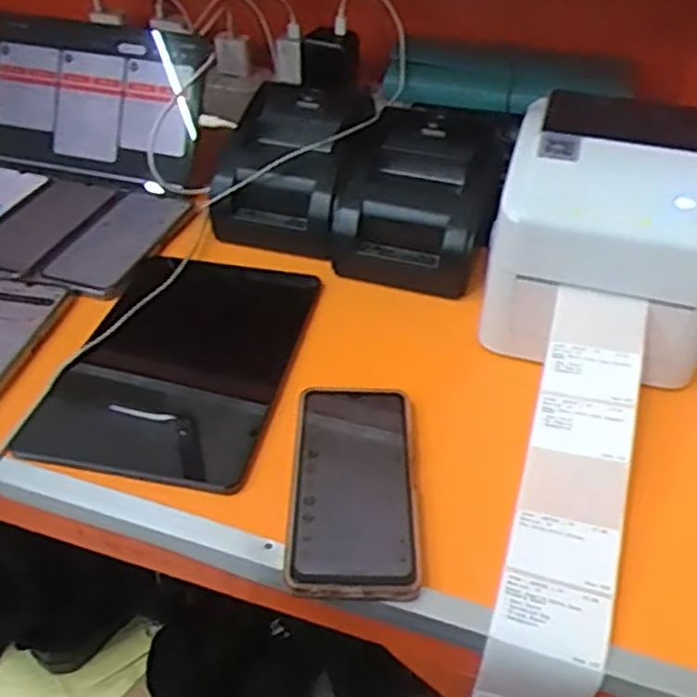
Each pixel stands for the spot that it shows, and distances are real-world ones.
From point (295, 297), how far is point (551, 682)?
49.6 centimetres

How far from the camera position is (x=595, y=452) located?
1.539 feet

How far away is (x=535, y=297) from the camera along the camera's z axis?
0.544 meters

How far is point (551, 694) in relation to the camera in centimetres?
41.4

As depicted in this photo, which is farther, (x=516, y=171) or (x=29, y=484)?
(x=516, y=171)

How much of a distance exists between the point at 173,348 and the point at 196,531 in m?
0.516

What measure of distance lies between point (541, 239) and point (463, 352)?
0.150m

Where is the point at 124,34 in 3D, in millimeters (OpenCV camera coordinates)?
(-243, -340, 791)

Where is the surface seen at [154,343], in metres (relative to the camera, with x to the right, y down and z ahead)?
(-0.248, -0.007, 0.930)

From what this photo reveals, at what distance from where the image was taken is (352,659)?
985 mm

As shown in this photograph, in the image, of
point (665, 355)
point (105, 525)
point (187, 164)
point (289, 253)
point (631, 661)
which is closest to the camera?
point (631, 661)

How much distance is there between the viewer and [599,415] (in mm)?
483

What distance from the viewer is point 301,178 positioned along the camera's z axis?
27.04 inches

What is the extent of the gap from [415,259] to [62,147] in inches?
18.17

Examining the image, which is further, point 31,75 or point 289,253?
point 31,75

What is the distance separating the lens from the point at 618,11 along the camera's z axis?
1.117 m

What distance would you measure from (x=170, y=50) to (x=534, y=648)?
27.13 inches

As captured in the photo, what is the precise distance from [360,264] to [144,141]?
0.982 feet

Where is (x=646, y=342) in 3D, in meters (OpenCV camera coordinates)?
(0.218, -0.004, 0.533)

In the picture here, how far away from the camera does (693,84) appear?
0.942m

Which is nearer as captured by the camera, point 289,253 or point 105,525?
point 105,525

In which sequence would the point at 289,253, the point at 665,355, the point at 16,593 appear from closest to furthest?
the point at 665,355 < the point at 289,253 < the point at 16,593

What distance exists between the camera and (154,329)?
2.954ft
